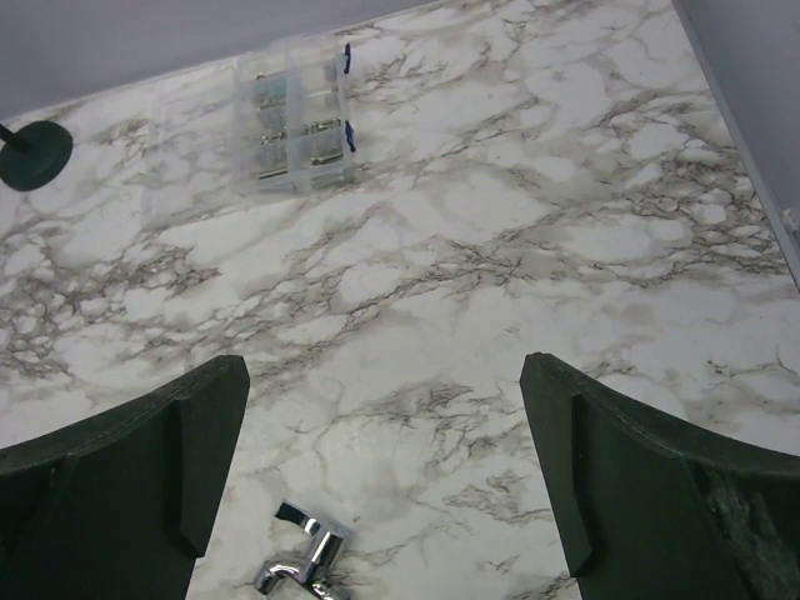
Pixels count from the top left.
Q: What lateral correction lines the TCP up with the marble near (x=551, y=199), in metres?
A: 0.160 metres to the right.
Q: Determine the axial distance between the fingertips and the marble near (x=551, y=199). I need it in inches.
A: Approx. 12.7 inches.
